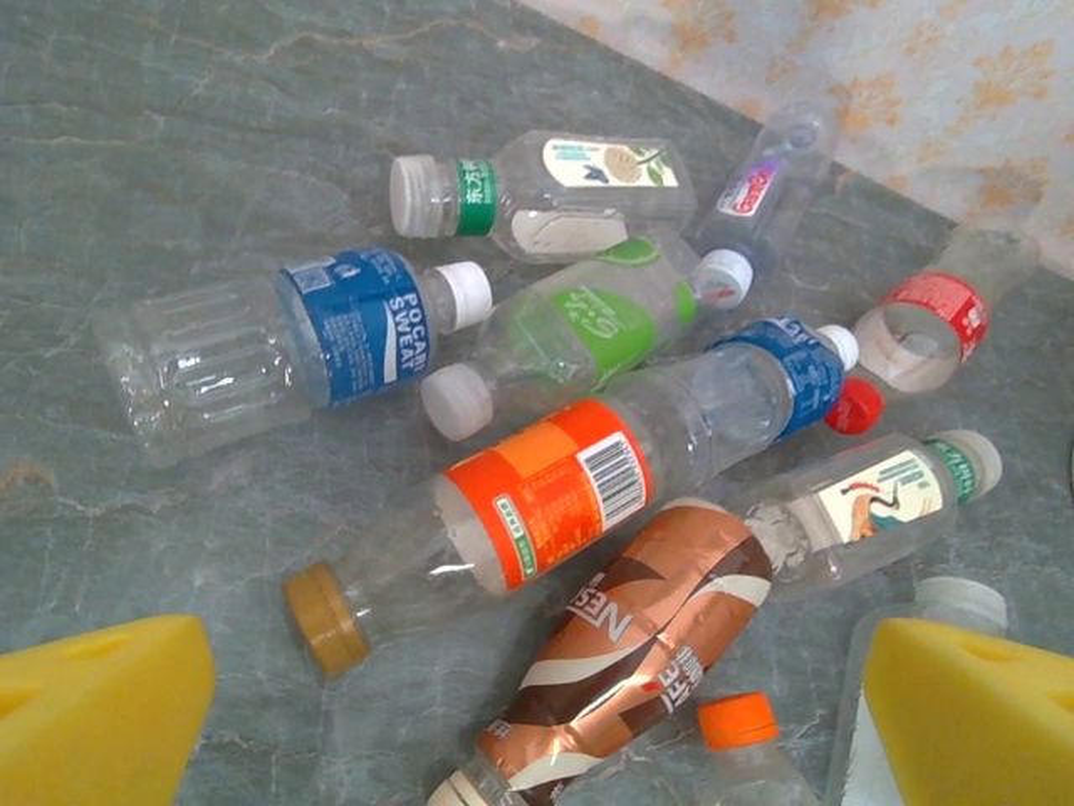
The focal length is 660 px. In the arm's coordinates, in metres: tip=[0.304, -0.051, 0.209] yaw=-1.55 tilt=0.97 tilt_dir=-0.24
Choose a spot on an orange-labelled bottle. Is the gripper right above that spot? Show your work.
Orange-labelled bottle: at (537, 496)
Going straight down, the gripper lands at: (367, 706)
Gap right in the picture ≈ 0.051 m
Gap up in the picture ≈ 0.072 m
Picture right, in the arm's axes = (cos(yaw), sin(yaw)) = (cos(-1.55), sin(-1.55)) = (0.021, -1.000)
Picture up, in the arm's axes = (-sin(yaw), cos(yaw)) = (1.000, 0.021)
Move = gap right × picture right + gap up × picture up = 0.051 × (0.021, -1.000) + 0.072 × (1.000, 0.021) = (0.073, -0.049) m
Target = tip + move = (0.304, -0.051) + (0.073, -0.049) = (0.377, -0.100) m
Length of the move = √(0.073² + (-0.049)²) = 0.088 m
Lined up (within 0.02 m)? 0.088 ≥ 0.02, so no
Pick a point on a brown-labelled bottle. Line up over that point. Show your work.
Brown-labelled bottle: at (646, 645)
Going straight down, the gripper lands at: (367, 706)
Gap right in the picture ≈ 0.094 m
Gap up in the picture ≈ 0.019 m
Picture right, in the arm's axes = (cos(yaw), sin(yaw)) = (cos(-1.55), sin(-1.55)) = (0.021, -1.000)
Picture up, in the arm's axes = (-sin(yaw), cos(yaw)) = (1.000, 0.021)
Move = gap right × picture right + gap up × picture up = 0.094 × (0.021, -1.000) + 0.019 × (1.000, 0.021) = (0.021, -0.094) m
Target = tip + move = (0.304, -0.051) + (0.021, -0.094) = (0.325, -0.145) m
Length of the move = √(0.021² + (-0.094)²) = 0.096 m
Lined up before the move (within 0.02 m)? 0.096 ≥ 0.02, so no
